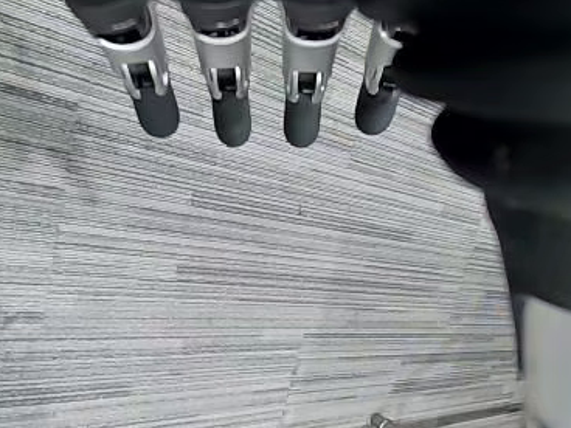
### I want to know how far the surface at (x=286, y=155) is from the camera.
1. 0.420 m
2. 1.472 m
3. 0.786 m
3

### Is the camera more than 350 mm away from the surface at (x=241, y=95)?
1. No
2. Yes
1

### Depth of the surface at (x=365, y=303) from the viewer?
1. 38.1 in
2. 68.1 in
1

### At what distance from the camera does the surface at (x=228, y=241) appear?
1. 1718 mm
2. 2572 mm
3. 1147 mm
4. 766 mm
4

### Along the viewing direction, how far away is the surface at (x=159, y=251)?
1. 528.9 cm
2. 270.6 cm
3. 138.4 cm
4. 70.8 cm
4

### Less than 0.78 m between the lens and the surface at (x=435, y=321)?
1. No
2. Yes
1

